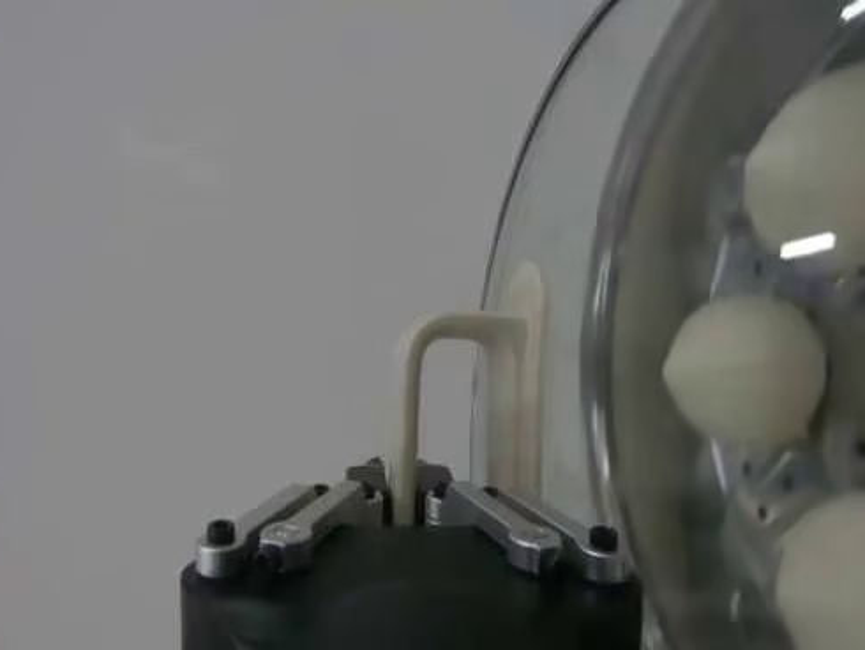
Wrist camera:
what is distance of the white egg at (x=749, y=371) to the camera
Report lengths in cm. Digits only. 25.5
